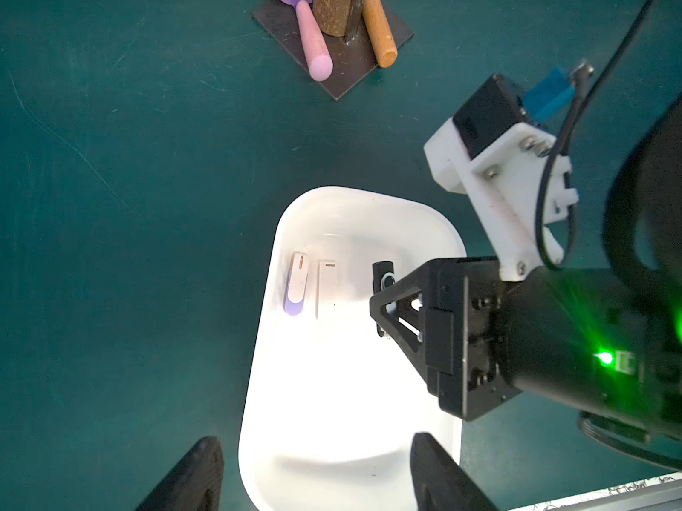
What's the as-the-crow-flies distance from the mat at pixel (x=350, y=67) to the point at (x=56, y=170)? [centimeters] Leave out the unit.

32.6

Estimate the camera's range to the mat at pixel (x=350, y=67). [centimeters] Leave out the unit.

34.3

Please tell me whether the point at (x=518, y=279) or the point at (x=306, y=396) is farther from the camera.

point at (x=306, y=396)

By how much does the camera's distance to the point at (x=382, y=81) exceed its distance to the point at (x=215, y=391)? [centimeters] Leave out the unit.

10.2

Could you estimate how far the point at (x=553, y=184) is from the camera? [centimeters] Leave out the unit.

15.1

